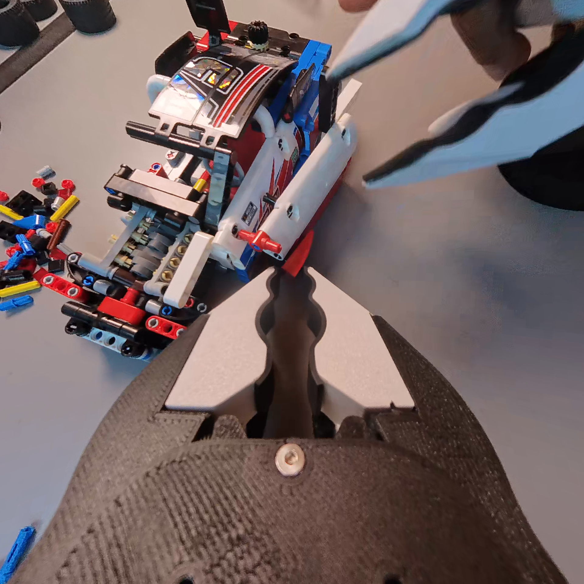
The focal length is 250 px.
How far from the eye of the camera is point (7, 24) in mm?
230

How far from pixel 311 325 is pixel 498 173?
21.1 cm

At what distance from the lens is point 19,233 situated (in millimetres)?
165

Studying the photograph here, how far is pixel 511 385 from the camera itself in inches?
5.64

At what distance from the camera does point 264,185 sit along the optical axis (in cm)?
13.3

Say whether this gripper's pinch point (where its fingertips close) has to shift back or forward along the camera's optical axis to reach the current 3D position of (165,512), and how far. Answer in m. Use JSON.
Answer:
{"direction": "back", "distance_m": 0.110}

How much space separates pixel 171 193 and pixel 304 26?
0.283 meters

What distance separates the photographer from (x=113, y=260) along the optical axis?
0.414 feet

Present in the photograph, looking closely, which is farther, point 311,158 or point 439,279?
point 439,279

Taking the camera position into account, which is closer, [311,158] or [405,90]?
[311,158]

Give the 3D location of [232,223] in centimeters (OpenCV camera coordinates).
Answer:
(-2.9, -3.4, 12.1)

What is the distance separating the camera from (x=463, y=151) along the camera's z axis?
0.095 meters

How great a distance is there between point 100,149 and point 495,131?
0.860 feet

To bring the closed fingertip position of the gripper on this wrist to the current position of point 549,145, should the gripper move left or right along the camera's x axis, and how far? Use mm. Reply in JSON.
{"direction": "right", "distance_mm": 100}

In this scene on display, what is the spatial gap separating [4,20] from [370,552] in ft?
1.469

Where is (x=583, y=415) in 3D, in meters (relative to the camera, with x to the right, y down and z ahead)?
(0.164, 0.069, 0.138)

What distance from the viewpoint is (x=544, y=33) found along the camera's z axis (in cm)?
26.5

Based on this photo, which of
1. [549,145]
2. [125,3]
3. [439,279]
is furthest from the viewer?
[125,3]

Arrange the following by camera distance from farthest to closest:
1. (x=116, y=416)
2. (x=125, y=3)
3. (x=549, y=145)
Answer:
1. (x=125, y=3)
2. (x=549, y=145)
3. (x=116, y=416)

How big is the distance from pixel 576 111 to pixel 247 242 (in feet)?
0.455

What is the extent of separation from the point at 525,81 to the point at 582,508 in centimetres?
20.0

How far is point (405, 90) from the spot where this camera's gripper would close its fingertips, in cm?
21.8

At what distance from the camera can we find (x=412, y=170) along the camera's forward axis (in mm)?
101

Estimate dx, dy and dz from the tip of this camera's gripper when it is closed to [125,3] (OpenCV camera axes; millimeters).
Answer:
(-185, -305, 119)

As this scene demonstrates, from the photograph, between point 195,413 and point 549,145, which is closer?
point 195,413

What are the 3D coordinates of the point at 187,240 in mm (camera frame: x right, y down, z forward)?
(-56, -27, 130)

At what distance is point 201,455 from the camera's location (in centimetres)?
5.1
